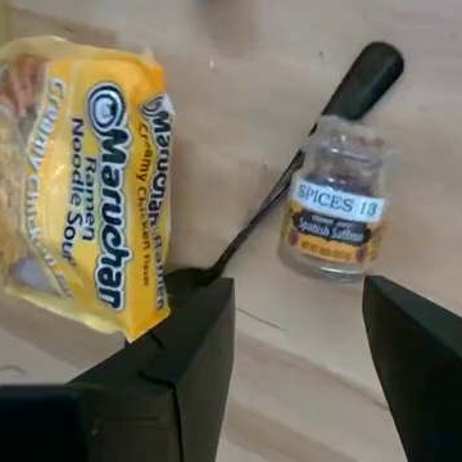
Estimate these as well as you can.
Query: Where along the depth axis is the spice jar at x=334, y=214, counting from the camera? I need it in centimeters.
Result: 15.2
Query: Need the left-right offset of the spice jar at x=334, y=214 wrt the fingertips. I need it in centimeters. Count right as positive.
Result: 1.3
